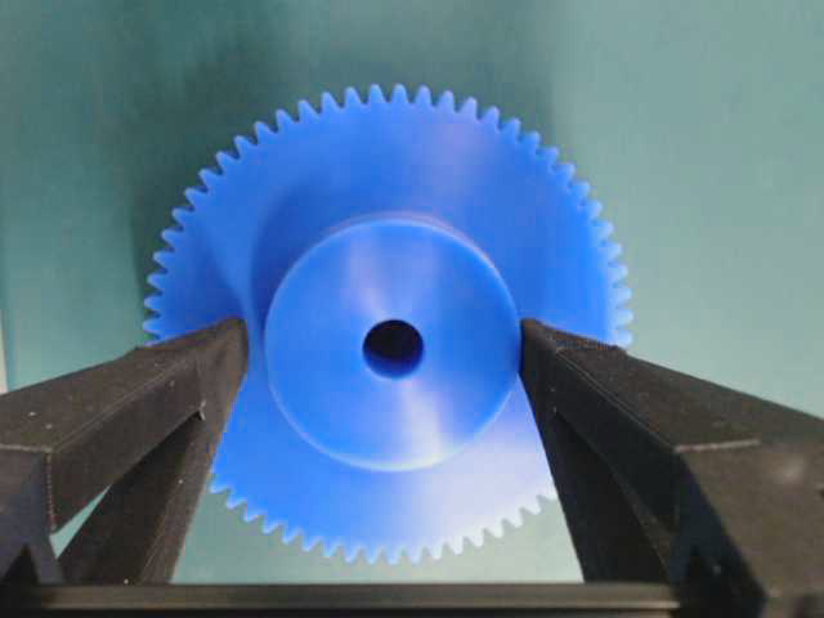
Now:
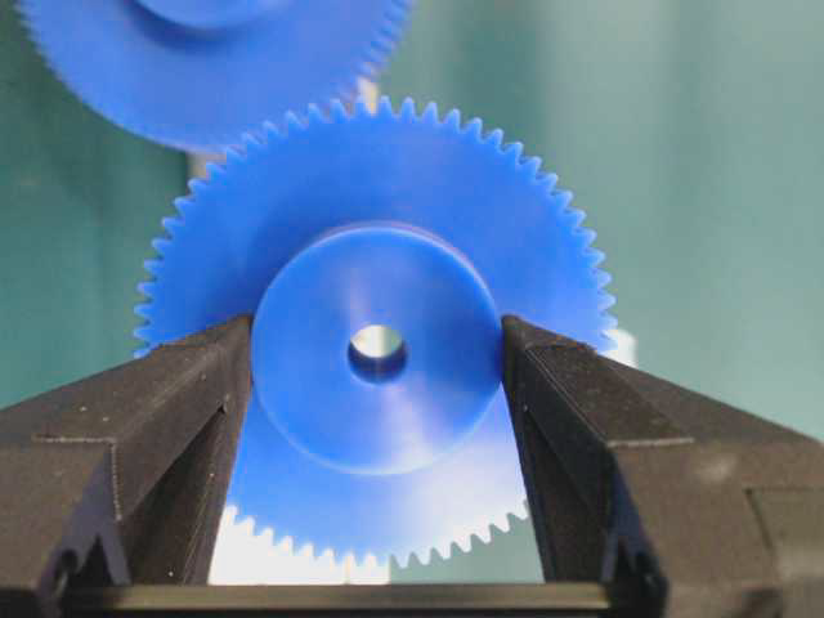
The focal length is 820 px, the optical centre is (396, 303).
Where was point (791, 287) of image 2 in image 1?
[651, 124]
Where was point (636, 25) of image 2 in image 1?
out of view
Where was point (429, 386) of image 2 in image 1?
moved
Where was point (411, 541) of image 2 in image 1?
moved
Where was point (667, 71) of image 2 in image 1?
out of view
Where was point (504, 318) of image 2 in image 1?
moved
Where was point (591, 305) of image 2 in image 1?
moved
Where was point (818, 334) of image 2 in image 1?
[686, 196]
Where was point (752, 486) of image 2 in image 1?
on the gripper
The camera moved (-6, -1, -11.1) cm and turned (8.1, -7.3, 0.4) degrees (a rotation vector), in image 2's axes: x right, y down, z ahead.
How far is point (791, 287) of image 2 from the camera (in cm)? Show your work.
In image 1: (651, 124)
Lens distortion: small
With the camera's turn undone = (651, 124) rotated by (-8.1, 7.3, -0.4) degrees = (763, 235)
Parallax in y = 235 - 287 = -52 px
Pixels from centre = 235 - 303 = -68 px
Depth = (focal length · move down - pixels from centre · move ahead) / parallax = (820 · (-1) - (-68) · (-11.1)) / (-52) = (-820 - 754.8) / (-52) = -1574.8 / (-52) = 30.3 cm
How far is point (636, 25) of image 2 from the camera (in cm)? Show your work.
In image 1: out of view, so can't triangulate
Estimated depth ≈ 30.6 cm
